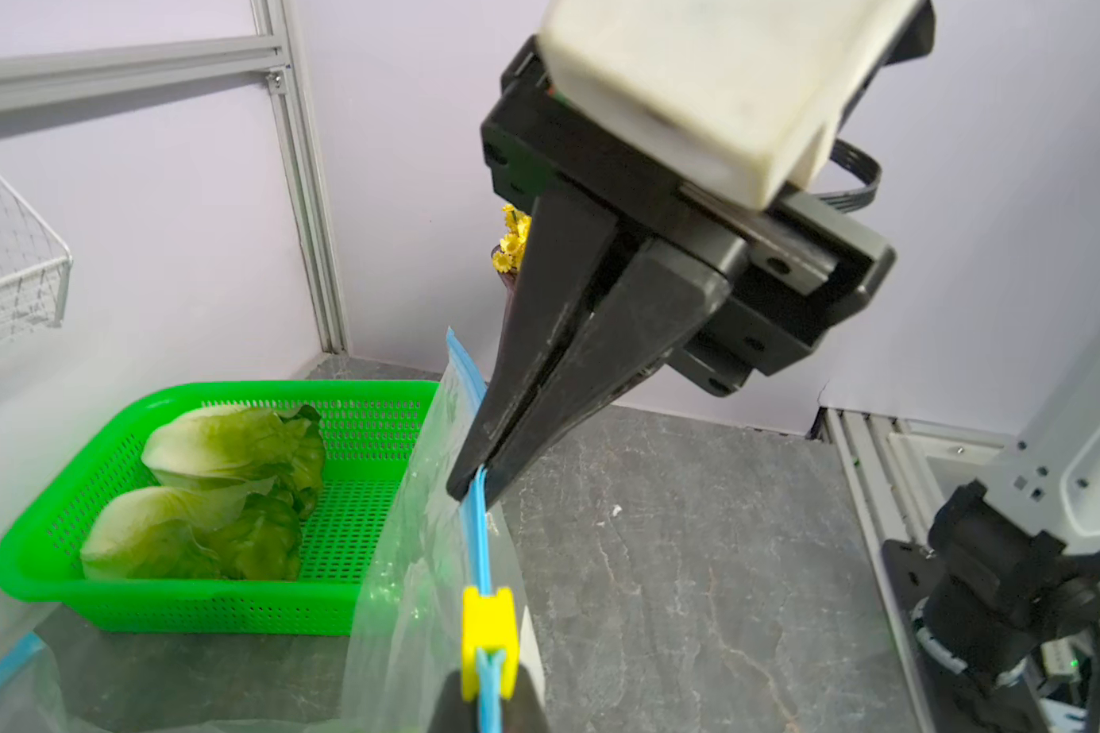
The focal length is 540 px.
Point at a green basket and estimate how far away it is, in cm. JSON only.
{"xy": [218, 607], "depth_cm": 41.4}
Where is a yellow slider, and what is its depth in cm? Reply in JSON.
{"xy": [486, 626], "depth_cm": 8.2}
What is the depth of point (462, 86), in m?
0.639
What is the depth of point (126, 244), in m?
0.550
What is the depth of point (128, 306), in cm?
56.1
